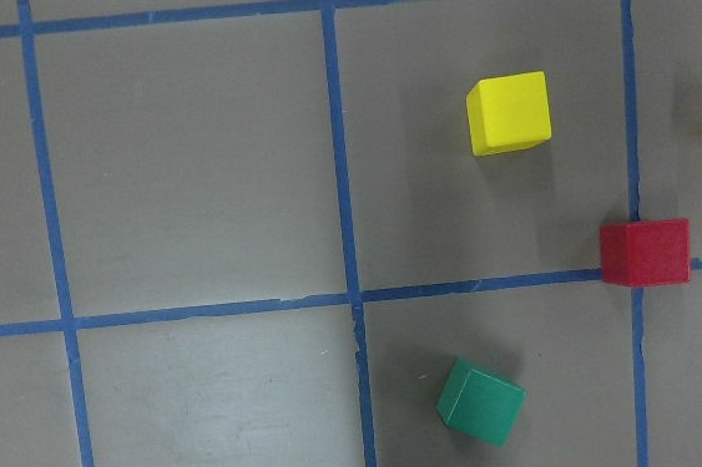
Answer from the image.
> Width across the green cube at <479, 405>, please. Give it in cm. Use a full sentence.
Side to side, the width of the green cube at <479, 405> is about 6.2 centimeters.
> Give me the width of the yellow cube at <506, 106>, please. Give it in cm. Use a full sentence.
A grasp on the yellow cube at <506, 106> requires a jaw opening of about 5.9 centimeters.
